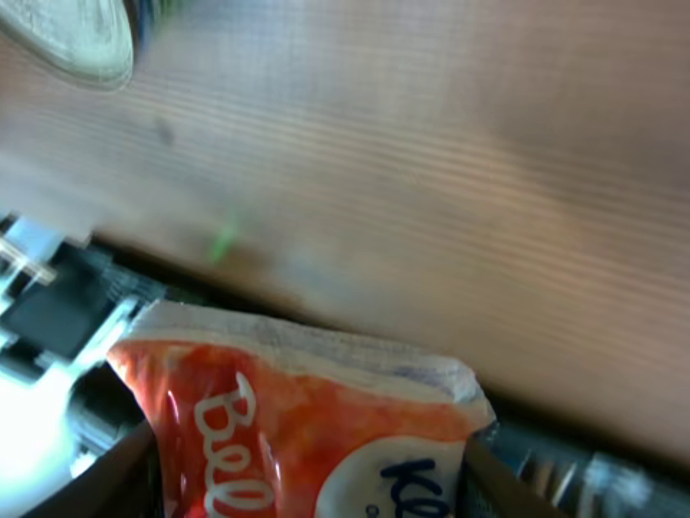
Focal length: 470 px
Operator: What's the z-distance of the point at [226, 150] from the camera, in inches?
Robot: Approx. 8.3 in
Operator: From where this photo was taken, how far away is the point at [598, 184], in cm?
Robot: Approx. 14.0 cm
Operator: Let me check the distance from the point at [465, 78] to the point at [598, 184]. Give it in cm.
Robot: Approx. 5.0 cm
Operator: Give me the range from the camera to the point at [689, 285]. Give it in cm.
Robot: Approx. 16.0 cm
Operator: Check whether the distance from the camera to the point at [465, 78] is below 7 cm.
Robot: No
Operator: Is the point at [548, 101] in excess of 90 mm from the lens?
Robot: Yes
